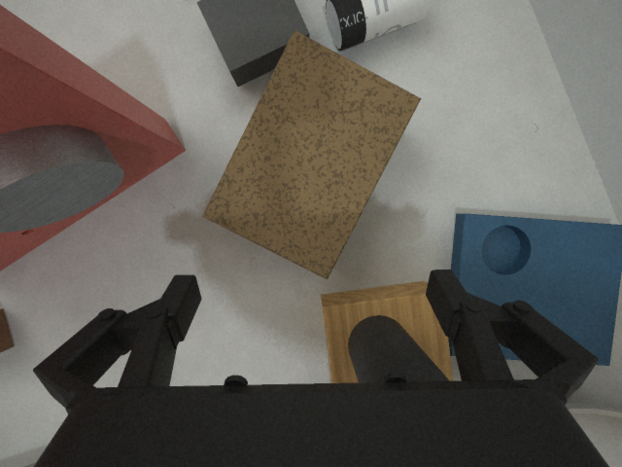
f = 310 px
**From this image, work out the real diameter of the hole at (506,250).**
0.029 metres

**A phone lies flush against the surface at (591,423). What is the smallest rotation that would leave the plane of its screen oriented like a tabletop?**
22 deg

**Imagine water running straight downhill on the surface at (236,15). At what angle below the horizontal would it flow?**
0 deg

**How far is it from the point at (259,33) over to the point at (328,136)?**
0.073 metres

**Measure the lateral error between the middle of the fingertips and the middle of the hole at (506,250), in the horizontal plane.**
0.116 metres

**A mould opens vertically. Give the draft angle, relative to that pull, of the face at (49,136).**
40 deg

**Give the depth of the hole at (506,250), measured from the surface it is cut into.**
0.009 metres

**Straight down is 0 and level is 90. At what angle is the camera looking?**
3 deg

